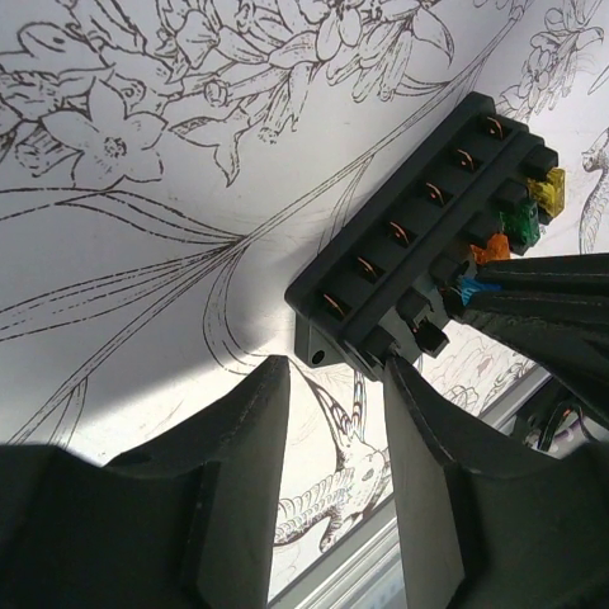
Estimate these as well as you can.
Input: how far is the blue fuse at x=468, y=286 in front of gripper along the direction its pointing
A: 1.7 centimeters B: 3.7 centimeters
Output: A: 1.7 centimeters
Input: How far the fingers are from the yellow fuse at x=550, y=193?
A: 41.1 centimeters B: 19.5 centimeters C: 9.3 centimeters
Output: C: 9.3 centimeters
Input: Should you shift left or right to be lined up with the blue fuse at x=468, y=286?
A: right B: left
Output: A: right
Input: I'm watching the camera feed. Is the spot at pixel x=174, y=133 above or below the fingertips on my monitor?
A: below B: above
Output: B: above
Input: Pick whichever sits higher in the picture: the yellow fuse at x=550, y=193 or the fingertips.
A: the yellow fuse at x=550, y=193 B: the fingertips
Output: A: the yellow fuse at x=550, y=193
